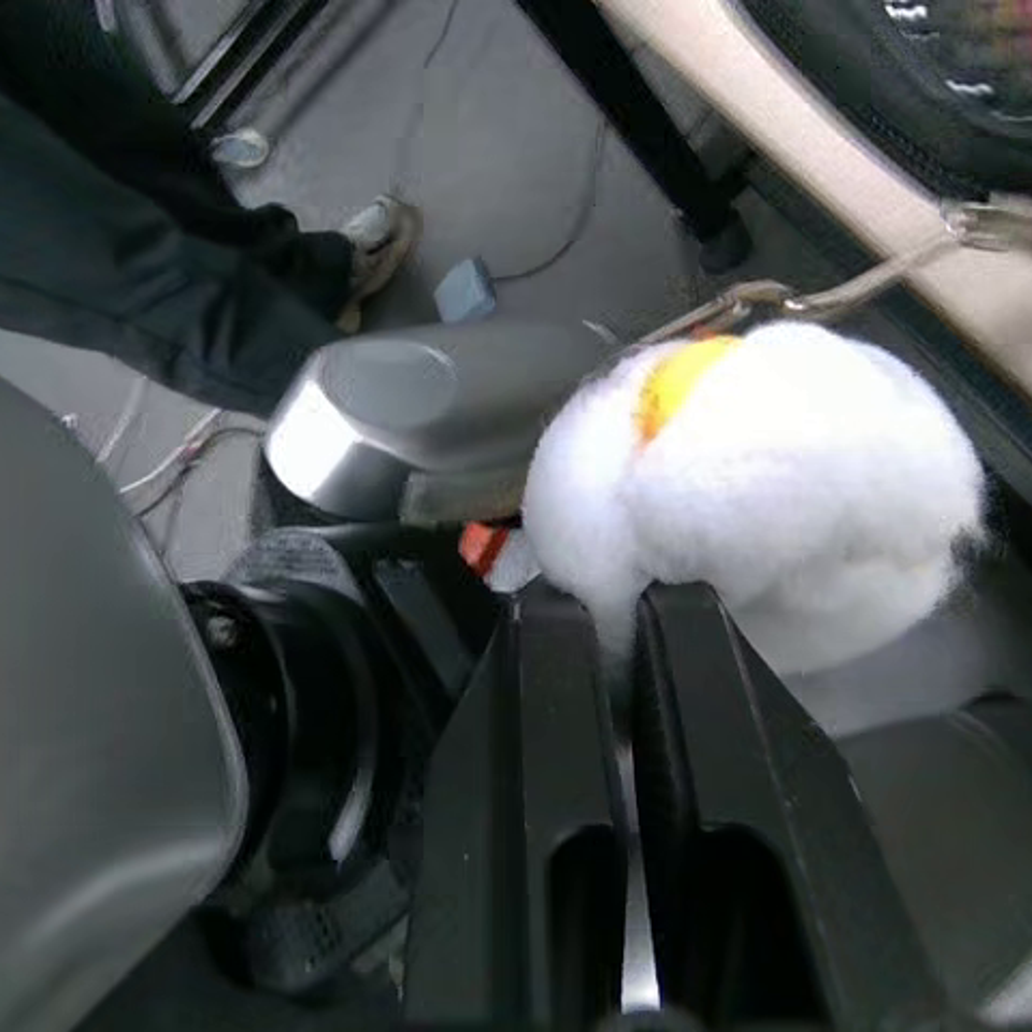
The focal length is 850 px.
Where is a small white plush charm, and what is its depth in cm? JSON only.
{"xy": [781, 467], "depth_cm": 8.7}
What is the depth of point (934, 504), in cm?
9.7
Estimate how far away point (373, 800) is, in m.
0.152
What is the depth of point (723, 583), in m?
0.088
